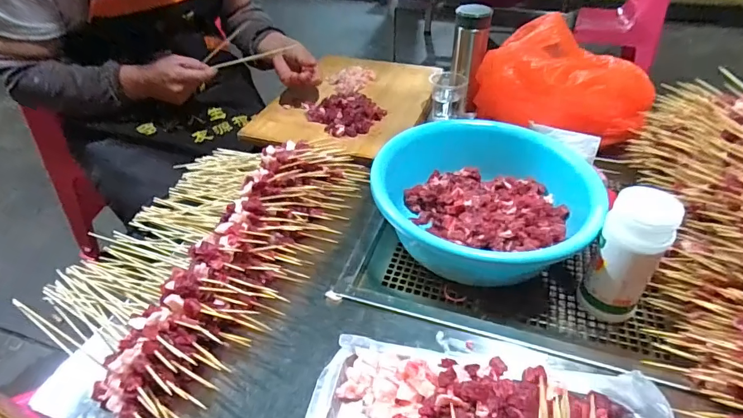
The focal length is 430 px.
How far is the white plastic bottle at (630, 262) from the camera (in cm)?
47.6
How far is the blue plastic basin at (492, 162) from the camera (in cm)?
59.8
